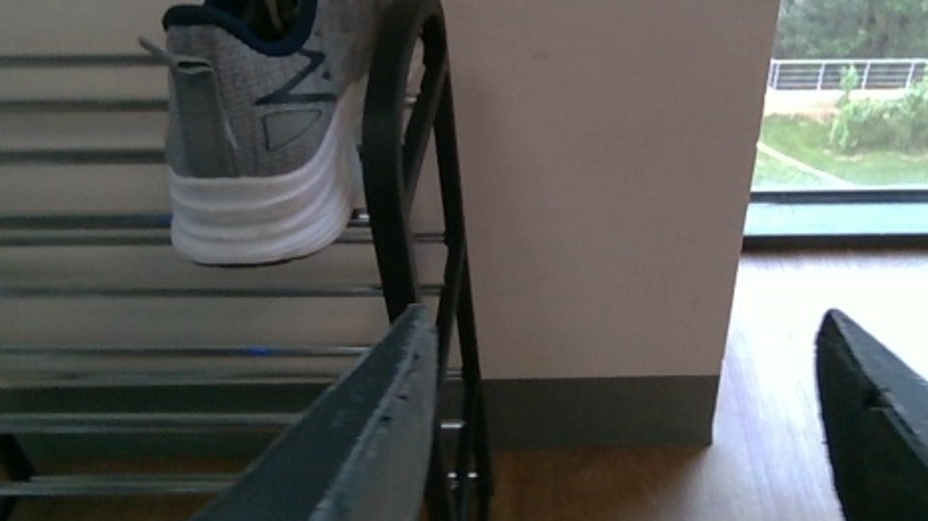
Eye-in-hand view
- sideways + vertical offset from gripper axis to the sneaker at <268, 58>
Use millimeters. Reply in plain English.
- Go 131 mm to the left and 59 mm down.
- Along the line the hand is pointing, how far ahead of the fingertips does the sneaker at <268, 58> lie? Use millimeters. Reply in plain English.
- Approx. 224 mm.
